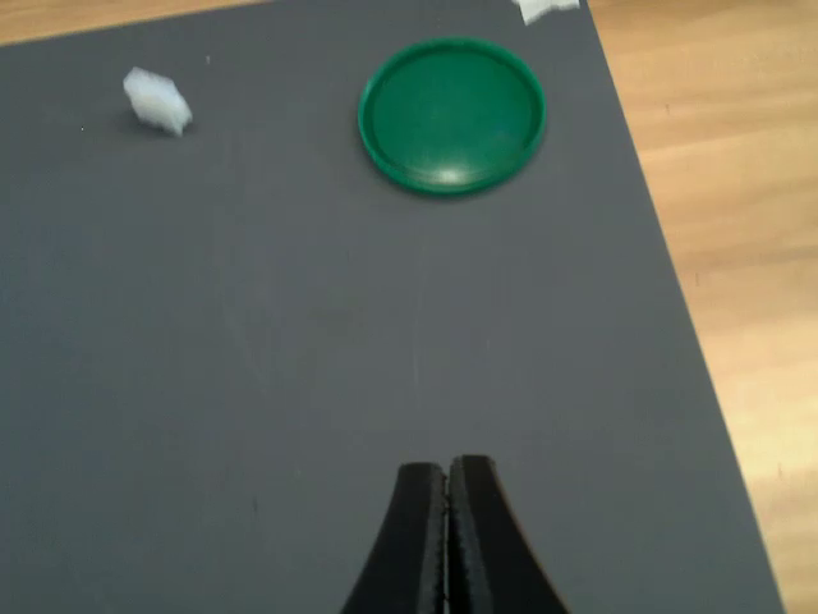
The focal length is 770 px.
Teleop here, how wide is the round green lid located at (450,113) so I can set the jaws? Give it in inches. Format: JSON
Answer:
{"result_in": 3.5}
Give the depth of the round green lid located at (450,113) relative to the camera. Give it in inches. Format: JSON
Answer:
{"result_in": 14.7}
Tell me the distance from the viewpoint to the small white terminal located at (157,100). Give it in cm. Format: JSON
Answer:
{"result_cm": 36.6}
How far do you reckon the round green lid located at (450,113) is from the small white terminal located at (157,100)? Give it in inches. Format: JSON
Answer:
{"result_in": 5.4}
